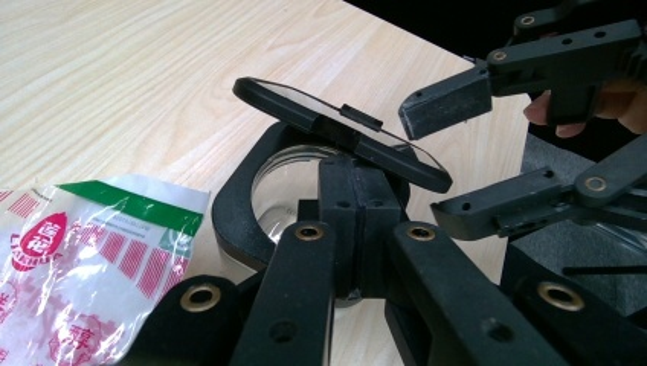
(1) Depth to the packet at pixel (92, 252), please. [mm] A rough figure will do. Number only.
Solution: 159
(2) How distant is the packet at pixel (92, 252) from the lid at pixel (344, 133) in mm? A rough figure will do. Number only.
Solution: 134
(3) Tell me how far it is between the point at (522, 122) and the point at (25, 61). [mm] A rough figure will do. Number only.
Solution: 446
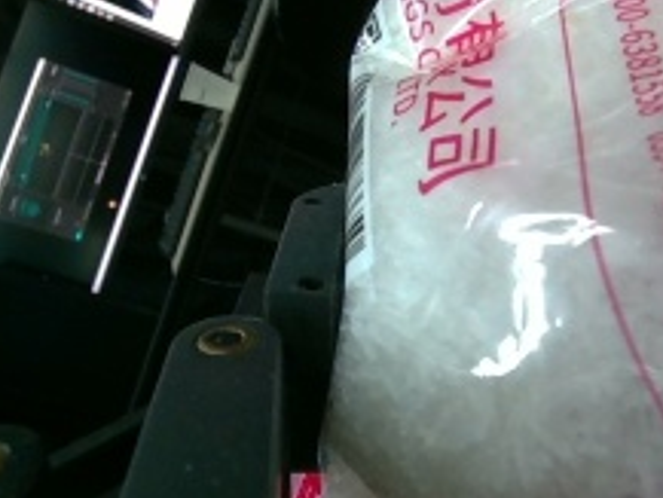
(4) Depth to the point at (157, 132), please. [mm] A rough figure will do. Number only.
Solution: 1546
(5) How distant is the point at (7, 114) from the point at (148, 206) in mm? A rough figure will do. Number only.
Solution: 348
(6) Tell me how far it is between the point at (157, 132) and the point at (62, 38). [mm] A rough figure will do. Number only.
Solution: 278
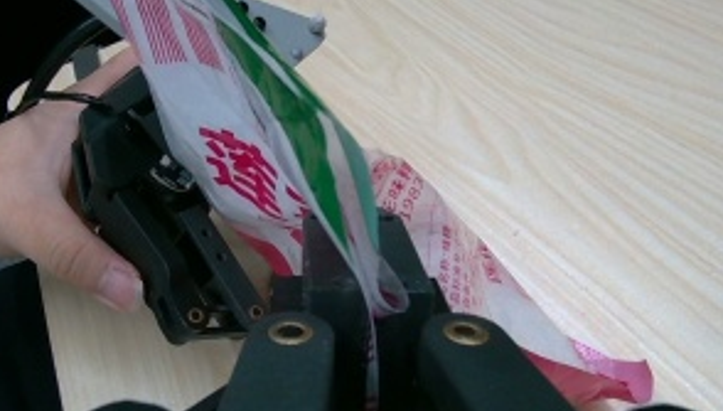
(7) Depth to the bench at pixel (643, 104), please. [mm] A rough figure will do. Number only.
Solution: 309
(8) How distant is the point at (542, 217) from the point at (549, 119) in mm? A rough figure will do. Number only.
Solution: 71
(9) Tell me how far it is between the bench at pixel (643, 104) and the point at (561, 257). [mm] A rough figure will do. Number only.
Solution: 116
